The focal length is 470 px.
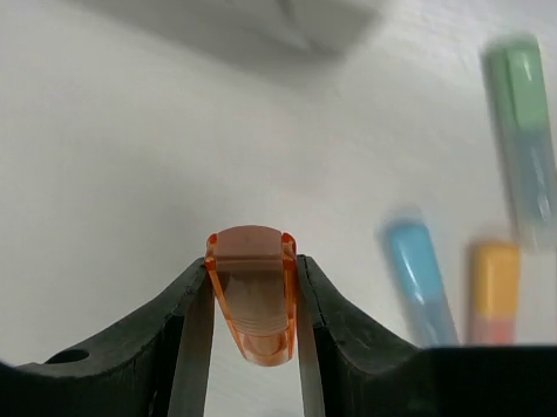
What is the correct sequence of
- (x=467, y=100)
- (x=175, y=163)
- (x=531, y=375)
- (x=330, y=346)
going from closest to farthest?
(x=531, y=375), (x=330, y=346), (x=467, y=100), (x=175, y=163)

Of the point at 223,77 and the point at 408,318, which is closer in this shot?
the point at 223,77

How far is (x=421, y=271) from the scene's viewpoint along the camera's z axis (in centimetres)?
26.9

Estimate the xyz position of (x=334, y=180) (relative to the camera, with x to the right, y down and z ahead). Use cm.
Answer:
(3.3, -1.6, 27.4)

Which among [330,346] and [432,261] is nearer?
[330,346]

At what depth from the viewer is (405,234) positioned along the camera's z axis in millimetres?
266

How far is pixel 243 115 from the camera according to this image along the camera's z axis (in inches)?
10.54

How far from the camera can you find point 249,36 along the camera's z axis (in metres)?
0.256

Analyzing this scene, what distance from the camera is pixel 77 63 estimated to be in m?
0.266

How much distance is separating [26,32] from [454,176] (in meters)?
0.262

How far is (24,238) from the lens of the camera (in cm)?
29.8

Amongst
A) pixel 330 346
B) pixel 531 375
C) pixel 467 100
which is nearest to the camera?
pixel 531 375

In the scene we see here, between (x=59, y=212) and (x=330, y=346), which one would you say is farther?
(x=59, y=212)

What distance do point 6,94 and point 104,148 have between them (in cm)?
6.7

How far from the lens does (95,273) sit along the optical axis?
0.300m

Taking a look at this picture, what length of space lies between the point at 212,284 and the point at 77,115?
0.630ft

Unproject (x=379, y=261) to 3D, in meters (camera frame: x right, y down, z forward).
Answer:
(0.062, 0.033, 0.285)

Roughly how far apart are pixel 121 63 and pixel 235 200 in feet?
0.339

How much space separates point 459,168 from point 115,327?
0.228 metres

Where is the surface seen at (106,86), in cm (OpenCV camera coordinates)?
(-10.1, -7.2, 26.9)

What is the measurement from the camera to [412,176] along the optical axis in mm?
270

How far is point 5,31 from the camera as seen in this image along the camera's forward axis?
0.264m

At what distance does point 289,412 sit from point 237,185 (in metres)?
0.162
